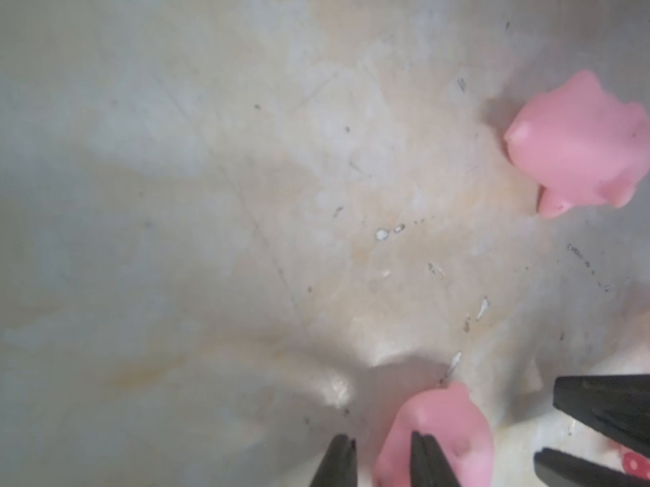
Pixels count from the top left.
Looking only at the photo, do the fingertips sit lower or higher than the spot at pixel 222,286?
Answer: lower
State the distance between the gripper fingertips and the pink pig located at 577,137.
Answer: 10.0 cm
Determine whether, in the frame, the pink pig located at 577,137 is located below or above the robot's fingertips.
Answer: above
